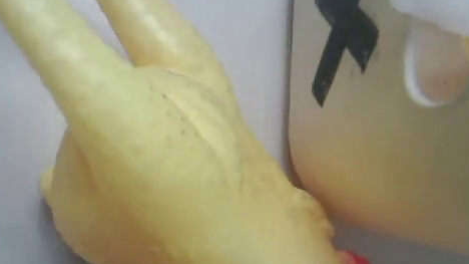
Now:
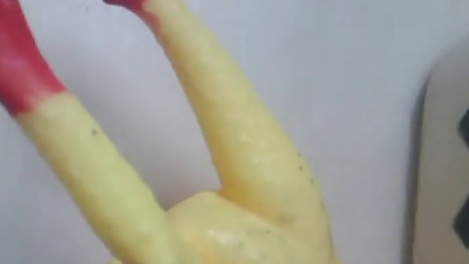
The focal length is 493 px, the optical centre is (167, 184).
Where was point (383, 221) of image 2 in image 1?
[258, 104]
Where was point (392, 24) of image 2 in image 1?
out of view
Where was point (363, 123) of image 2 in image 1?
[232, 12]
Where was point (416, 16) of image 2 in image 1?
out of view
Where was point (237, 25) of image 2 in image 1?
out of view
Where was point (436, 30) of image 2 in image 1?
out of view
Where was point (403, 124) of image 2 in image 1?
[270, 11]
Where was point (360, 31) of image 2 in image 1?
out of view
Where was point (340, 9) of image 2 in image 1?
out of view
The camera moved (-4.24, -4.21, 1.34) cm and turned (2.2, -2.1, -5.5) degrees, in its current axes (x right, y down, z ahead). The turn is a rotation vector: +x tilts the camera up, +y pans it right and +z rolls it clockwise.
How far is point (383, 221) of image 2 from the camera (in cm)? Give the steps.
Same point in image 1: (258, 104)
Lens distortion: small
With the camera's turn undone = (258, 104) rotated by (-2.2, 2.1, 5.5) degrees = (283, 133)
Disparity in x = 283 − 383 = -100 px
Pixels from centre = 283 − 167 = 116 px
Depth = (focal length × move right − pixels from centre × move ahead) / disparity = (493 × (-4.24) − 116 × 1.34) / (-100) = (-2090.32 − 155.44) / (-100) = -2245.76 / (-100) = 22.5 cm
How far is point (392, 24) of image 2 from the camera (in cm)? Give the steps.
Same point in image 1: out of view, so can't triangulate
Depth ≈ 23.2 cm
